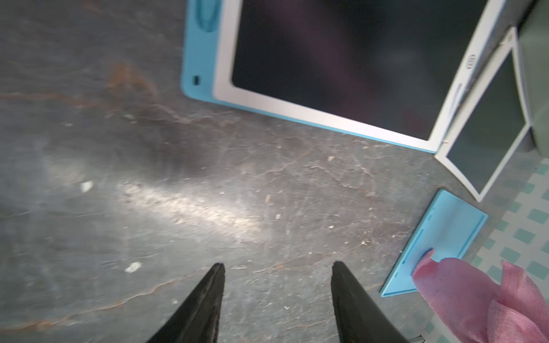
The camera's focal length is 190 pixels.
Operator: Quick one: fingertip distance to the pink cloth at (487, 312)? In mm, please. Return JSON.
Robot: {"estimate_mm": 338}
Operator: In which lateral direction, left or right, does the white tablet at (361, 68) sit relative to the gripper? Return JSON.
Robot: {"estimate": "right"}
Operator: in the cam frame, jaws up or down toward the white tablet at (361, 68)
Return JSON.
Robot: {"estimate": "up"}
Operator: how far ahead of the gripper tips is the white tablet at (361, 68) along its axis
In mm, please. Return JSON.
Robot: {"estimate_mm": 106}
